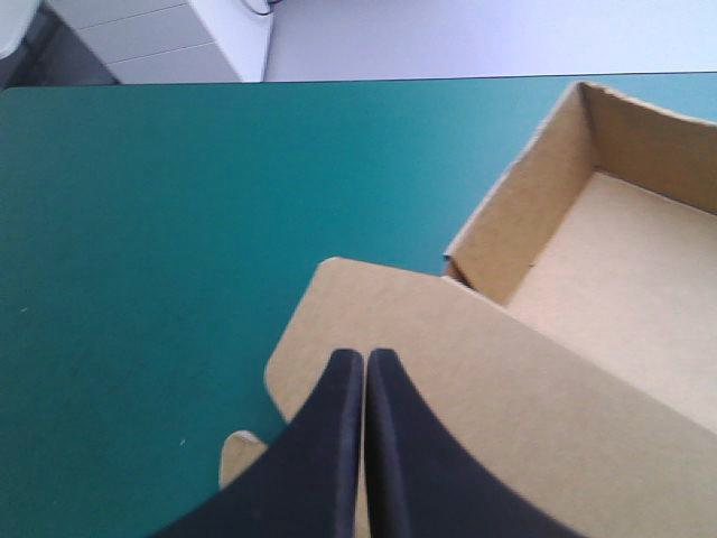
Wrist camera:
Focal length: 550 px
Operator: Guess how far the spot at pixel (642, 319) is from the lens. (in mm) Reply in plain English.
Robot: In this image, the depth of the spot at pixel (642, 319) is roughly 431mm.
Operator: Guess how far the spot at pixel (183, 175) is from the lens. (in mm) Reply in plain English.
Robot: In this image, the depth of the spot at pixel (183, 175) is roughly 669mm.
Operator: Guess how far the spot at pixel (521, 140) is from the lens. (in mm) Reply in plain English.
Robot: In this image, the depth of the spot at pixel (521, 140) is roughly 547mm.
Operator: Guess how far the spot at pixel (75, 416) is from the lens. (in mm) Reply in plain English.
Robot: In this image, the depth of the spot at pixel (75, 416) is roughly 545mm.
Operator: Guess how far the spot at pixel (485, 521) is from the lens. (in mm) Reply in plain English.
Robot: In this image, the depth of the spot at pixel (485, 521) is roughly 62mm.
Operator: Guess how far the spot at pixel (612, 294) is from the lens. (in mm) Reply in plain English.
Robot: In this image, the depth of the spot at pixel (612, 294) is roughly 447mm.
